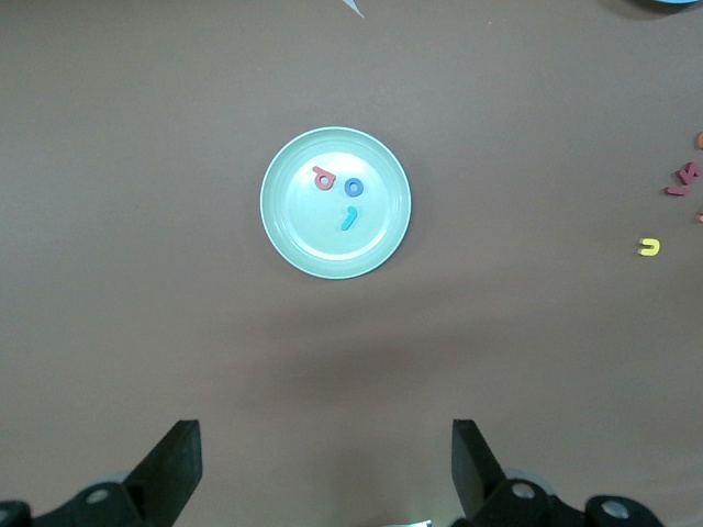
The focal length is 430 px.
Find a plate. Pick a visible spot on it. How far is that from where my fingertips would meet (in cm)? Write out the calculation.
Where the fingertips would meet: pixel (328, 429), depth: about 16.4 cm
Plate: pixel (335, 189), depth: about 57.2 cm
Forward = object depth - fingertip depth = 57.2 - 16.4 = 40.8 cm
Right of the fingertips: about -1.6 cm
Down from the fingertips: about -16.8 cm
Straight-line distance = sqrt(forward^2 + right^2 + down^2) = sqrt(40.8^2 + (-1.6)^2 + (-16.8)^2) = 44.2 cm
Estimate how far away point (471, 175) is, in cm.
57.3
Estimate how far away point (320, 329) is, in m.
0.611
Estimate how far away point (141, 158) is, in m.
0.577
